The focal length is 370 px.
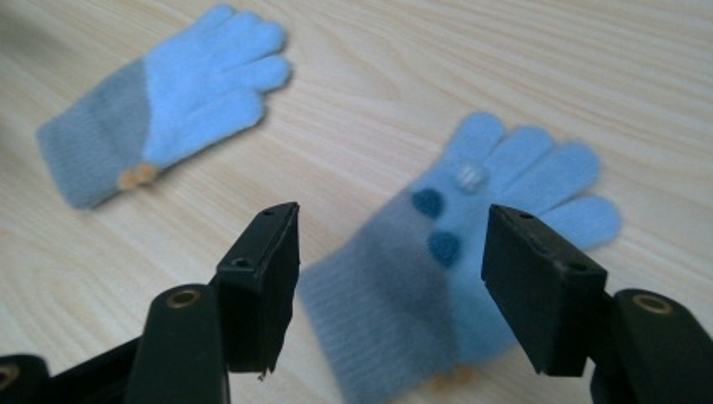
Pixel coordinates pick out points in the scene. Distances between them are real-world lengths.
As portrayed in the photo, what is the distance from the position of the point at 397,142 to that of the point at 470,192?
44 millimetres

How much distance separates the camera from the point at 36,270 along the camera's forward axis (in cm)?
18.1

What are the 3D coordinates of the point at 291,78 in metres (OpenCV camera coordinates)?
(-0.034, -0.066, 0.195)

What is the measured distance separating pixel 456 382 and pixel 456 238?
5.4 centimetres

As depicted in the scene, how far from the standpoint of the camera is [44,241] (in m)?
0.185

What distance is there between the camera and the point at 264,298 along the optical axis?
7.0 centimetres

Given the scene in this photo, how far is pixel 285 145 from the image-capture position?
182mm

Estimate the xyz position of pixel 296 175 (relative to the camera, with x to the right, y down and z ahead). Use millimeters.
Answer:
(-28, -12, 175)

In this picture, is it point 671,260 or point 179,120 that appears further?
point 179,120

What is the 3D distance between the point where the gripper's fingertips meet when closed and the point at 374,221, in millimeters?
39

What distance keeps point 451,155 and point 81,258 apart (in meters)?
0.184

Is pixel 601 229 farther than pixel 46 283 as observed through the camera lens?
No

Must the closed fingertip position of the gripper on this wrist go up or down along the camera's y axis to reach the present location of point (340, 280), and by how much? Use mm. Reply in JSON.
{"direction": "down", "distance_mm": 24}

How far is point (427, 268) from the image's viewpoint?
138mm

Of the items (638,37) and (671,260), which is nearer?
(671,260)

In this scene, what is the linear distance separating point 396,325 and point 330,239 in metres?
0.048

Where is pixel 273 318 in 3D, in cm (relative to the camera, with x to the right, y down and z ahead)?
(-1.7, 2.4, 7.6)

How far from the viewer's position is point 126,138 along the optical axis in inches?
7.19

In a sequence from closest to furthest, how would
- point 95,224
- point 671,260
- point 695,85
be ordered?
point 671,260
point 695,85
point 95,224

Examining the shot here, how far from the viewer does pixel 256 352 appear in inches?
2.74

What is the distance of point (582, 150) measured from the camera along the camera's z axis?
15.6 centimetres

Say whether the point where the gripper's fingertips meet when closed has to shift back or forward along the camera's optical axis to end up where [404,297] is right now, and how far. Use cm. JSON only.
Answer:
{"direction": "forward", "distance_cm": 2.4}

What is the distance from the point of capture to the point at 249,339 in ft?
0.227

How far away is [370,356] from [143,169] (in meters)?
0.136

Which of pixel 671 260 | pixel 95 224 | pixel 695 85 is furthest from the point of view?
pixel 95 224

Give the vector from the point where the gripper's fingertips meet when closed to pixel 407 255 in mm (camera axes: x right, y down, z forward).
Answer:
(11, 14, 29)

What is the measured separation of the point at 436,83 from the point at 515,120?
0.137ft
